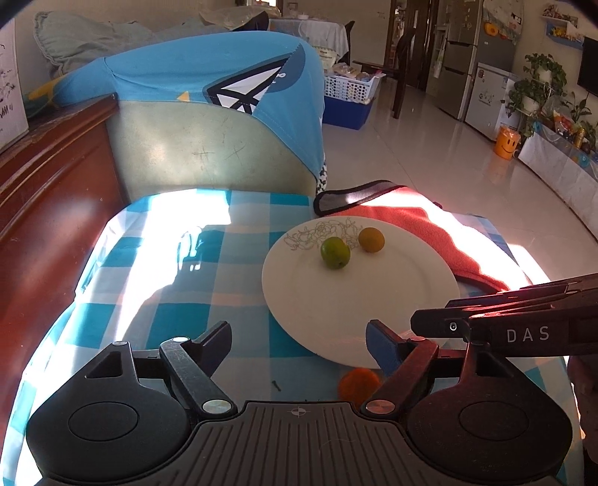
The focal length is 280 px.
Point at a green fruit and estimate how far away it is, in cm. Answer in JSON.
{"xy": [335, 254], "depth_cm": 28.6}
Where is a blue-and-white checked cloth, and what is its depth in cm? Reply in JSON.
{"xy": [175, 265], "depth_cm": 29.2}
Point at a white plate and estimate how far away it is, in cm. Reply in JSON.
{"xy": [324, 307], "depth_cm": 25.3}
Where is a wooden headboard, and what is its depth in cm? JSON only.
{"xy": [63, 230], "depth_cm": 23.4}
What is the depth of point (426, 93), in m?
3.204
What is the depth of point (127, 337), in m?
0.220
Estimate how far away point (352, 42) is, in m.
3.284
